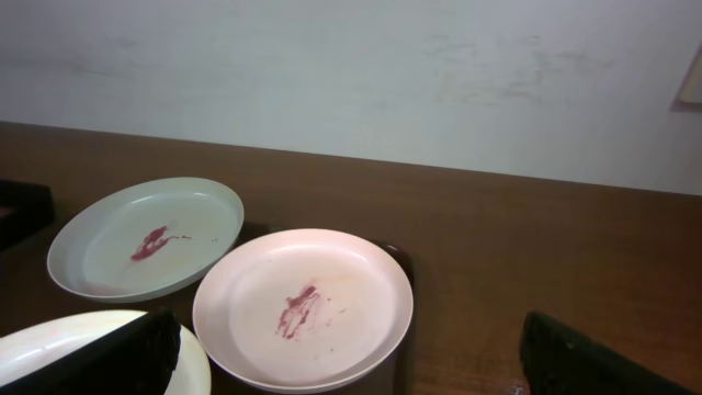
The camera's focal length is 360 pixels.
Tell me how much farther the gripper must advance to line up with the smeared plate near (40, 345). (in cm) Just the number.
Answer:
11.8
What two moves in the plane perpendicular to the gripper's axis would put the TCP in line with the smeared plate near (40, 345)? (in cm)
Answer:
left 22.8, down 13.7
